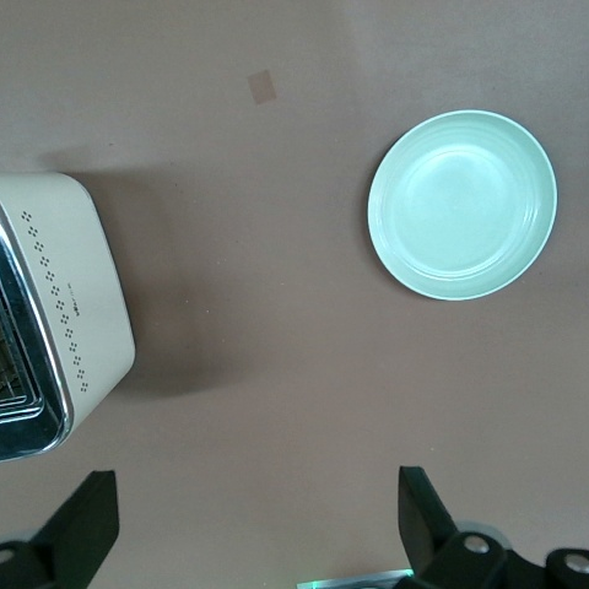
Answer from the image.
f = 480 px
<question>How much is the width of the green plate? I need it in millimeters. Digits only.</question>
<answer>199</answer>
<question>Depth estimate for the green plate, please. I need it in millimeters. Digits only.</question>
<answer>515</answer>
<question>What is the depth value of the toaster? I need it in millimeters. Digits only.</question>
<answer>371</answer>
